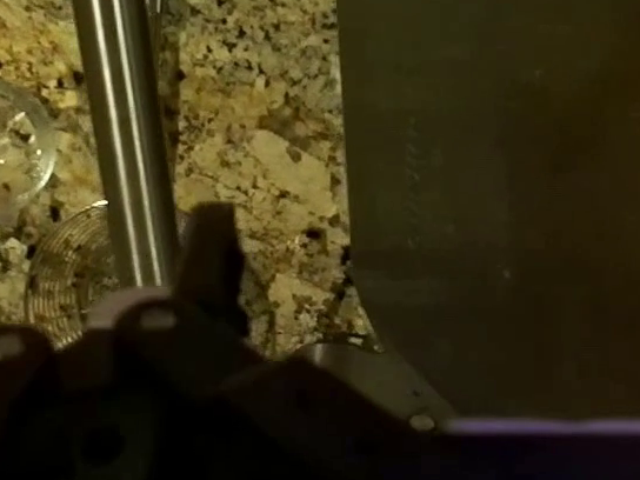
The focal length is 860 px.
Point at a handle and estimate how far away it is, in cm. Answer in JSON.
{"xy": [107, 22], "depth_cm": 22.5}
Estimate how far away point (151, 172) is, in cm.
24.3
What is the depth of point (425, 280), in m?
0.340
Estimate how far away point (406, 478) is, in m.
0.079
